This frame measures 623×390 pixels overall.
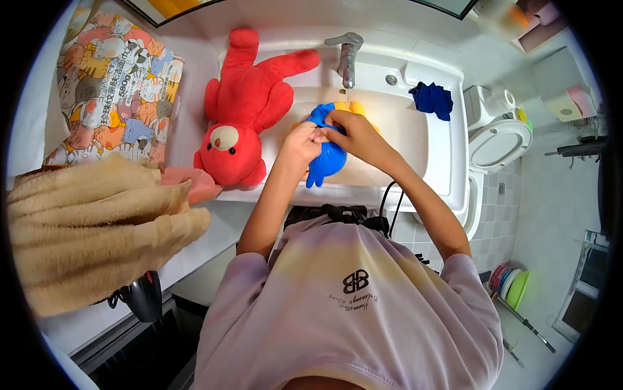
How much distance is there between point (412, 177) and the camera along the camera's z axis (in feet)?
0.868

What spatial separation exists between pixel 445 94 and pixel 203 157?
29.38 inches

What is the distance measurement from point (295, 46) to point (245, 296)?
596mm

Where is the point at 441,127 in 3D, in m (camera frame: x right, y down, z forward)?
(0.410, -0.197, 0.499)

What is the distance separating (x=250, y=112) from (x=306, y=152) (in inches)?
10.05

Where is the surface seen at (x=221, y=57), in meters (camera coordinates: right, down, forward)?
(-0.282, -0.425, 0.486)

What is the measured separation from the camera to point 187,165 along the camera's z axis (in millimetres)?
456

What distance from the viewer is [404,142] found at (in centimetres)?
57.1

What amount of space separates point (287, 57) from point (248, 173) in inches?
13.02

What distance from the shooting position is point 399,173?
264 mm

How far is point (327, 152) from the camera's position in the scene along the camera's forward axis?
33.6 cm

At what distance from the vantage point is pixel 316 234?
1.071 feet

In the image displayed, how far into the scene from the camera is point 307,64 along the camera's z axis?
464mm

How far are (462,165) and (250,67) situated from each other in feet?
2.178

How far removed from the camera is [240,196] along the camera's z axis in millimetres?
533

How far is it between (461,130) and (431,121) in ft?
0.358

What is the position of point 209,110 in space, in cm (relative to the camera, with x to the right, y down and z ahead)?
(-28.0, -22.5, 47.1)

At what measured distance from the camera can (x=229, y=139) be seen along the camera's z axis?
433 mm
